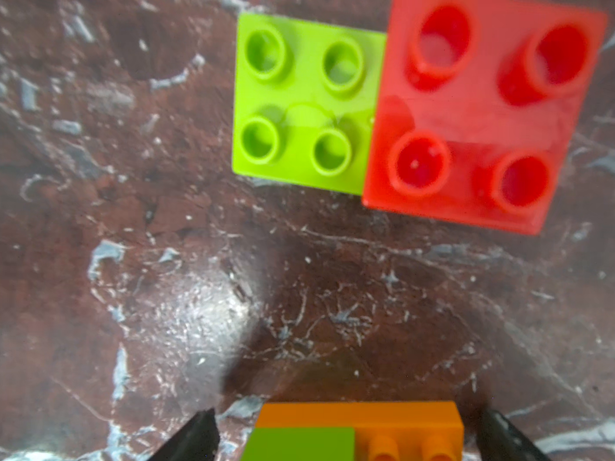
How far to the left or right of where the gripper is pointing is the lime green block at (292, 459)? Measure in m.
left: 0.014 meters

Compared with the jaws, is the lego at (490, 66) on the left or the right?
right

